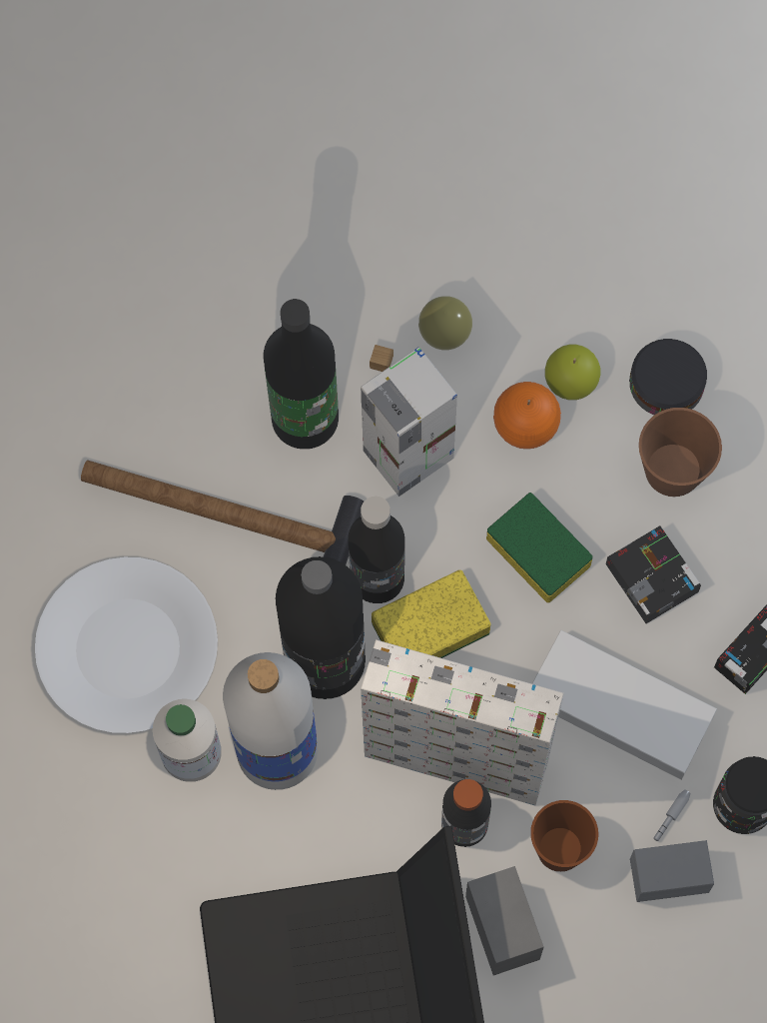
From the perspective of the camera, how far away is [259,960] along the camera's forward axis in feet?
8.99

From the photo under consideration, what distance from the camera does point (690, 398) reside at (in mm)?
2916

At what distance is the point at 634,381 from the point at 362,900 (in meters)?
0.66

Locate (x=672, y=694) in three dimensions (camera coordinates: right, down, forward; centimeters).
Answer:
(31.0, 19.7, 280.9)

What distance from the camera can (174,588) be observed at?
286.9 cm

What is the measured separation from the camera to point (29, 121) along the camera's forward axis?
3.07 meters

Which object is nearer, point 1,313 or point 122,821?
point 122,821

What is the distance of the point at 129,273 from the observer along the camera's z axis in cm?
300.8

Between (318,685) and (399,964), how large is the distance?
0.31m

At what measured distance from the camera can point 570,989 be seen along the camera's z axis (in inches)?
107.91

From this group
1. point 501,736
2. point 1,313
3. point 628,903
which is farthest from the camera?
point 1,313

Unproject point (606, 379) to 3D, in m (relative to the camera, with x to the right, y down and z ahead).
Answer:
(0.253, -0.150, 2.962)

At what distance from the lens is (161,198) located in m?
3.04

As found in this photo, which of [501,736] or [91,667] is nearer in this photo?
[501,736]

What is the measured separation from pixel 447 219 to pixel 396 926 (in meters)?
0.82

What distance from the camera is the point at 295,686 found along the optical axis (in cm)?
258.0

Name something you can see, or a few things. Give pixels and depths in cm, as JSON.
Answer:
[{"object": "block", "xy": [503, 920], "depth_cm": 268.2}, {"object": "box", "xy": [625, 704], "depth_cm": 280.6}]

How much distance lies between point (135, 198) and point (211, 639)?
1.799 ft
